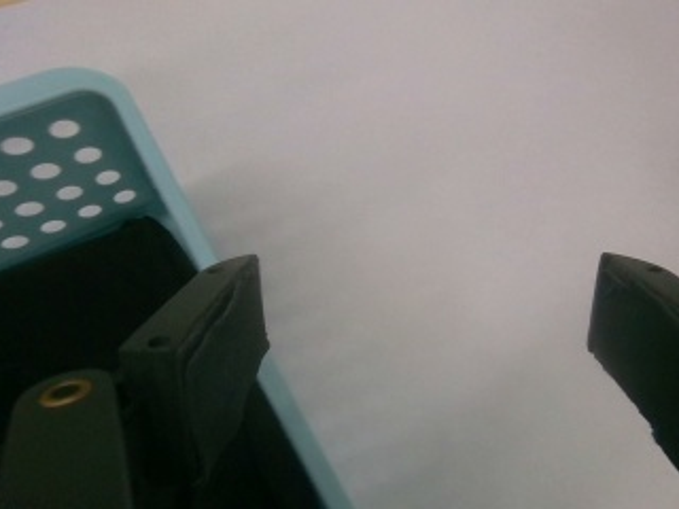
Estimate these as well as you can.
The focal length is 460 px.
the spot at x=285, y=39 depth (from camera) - 10.4 in
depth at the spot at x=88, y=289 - 8.2 in
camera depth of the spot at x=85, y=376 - 2.7 in
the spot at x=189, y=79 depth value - 9.9 in
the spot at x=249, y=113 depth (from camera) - 9.8 in
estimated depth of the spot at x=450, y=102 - 10.2 in
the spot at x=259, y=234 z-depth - 9.0 in
